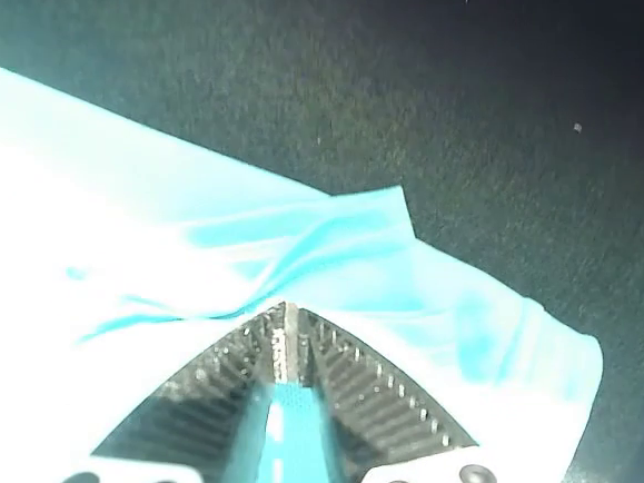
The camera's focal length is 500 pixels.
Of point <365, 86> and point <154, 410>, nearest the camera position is point <154, 410>.
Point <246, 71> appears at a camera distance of 16.4 cm.
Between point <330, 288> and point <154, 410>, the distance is 6.9 cm.
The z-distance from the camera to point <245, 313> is 14.5 cm.
